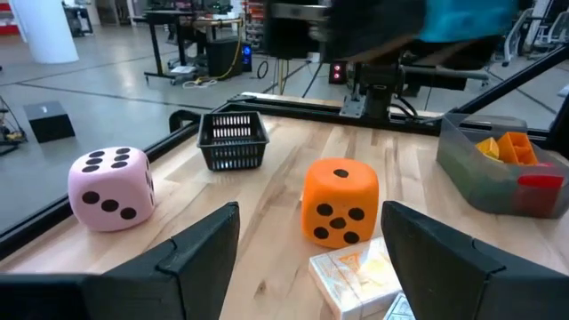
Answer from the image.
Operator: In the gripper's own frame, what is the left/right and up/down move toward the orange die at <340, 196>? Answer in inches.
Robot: Right by 1.7 in / down by 3.1 in.
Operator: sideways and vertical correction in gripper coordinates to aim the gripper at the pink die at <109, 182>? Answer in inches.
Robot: Left by 8.2 in / down by 2.9 in.
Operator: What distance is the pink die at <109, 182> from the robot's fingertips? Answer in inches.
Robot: 11.5 in.
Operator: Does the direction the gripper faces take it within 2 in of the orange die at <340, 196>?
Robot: No.
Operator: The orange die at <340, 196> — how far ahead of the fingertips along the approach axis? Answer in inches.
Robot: 6.7 in.
